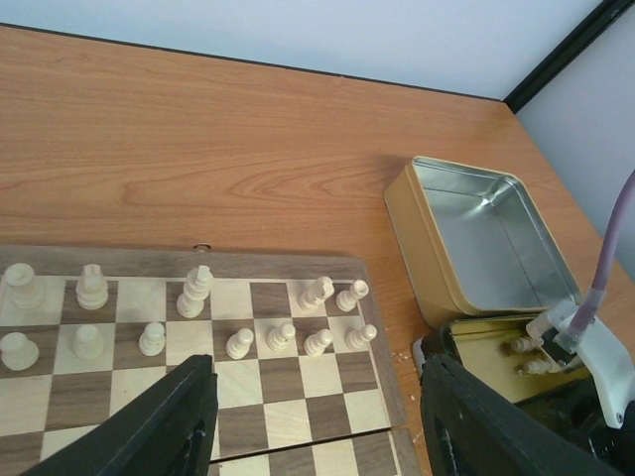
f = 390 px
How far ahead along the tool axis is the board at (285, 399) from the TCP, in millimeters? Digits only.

123

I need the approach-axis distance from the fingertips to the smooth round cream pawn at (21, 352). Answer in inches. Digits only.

3

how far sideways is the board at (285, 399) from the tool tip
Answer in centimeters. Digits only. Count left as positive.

2

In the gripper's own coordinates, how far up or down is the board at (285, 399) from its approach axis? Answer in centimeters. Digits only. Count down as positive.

14

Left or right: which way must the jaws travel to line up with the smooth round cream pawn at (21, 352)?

left

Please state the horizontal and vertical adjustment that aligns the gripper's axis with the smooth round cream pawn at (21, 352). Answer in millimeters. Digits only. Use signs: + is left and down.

[158, 68]

